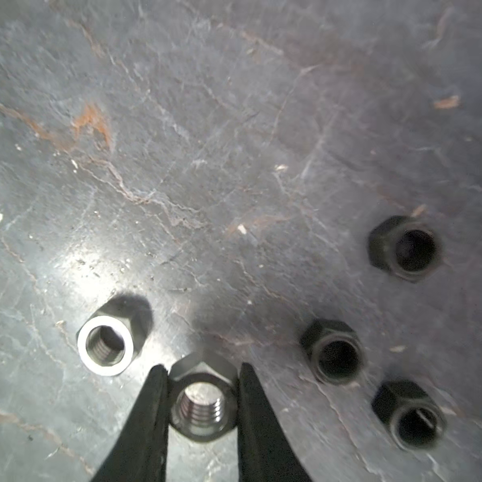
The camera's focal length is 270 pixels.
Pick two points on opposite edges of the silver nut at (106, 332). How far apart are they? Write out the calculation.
True size ≈ 2.3 cm
Opposite edges: (90, 317), (134, 358)
Size in pixels = sqrt((134 - 90)^2 + (358 - 317)^2) = 60 px
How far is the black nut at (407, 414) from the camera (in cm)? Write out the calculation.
True size ≈ 2.0 cm
Opposite edges: (387, 429), (431, 399)
Size in pixels = sqrt((431 - 387)^2 + (429 - 399)^2) = 53 px
Distance = focal length * true size / size in pixels = 270 * 2.0 / 53 = 10.2 cm
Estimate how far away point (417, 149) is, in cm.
10.6
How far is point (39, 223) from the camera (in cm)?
11.8
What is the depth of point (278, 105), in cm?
10.8
